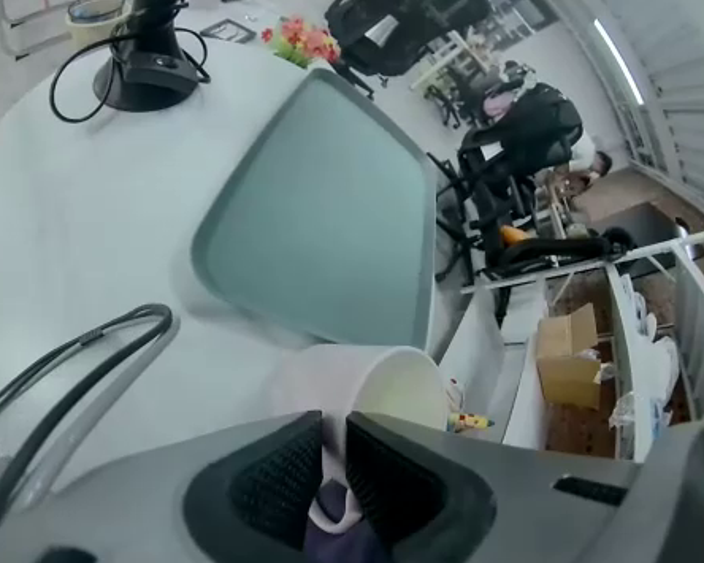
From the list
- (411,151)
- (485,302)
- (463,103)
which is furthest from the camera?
(463,103)

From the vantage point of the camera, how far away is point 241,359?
151 mm

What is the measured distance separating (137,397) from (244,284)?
105 mm

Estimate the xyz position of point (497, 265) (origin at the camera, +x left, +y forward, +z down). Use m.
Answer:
(-0.858, 1.324, -0.101)

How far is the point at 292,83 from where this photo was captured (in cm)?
24.3

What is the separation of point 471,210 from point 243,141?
7.656 ft

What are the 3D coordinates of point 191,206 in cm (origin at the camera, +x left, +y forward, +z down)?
(11.6, 15.1, -5.6)

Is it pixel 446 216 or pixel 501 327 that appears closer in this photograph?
pixel 446 216

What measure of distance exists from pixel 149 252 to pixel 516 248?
58.45 inches

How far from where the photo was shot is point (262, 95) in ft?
0.694

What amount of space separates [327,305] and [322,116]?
226 mm

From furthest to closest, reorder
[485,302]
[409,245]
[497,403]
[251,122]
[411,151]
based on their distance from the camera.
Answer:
1. [485,302]
2. [497,403]
3. [411,151]
4. [409,245]
5. [251,122]

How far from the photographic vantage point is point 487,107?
2241 mm

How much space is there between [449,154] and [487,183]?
1.020 meters

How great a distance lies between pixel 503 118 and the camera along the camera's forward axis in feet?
4.073

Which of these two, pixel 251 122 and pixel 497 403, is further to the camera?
pixel 497 403

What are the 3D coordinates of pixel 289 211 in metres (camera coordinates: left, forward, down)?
(0.054, 0.201, -0.061)

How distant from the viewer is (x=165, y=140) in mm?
145

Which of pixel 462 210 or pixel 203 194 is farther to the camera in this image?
pixel 462 210

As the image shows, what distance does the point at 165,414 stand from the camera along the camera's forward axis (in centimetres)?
11.2

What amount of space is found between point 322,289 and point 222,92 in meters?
0.218

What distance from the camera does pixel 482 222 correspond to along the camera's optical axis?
51.15 inches

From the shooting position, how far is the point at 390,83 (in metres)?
1.943
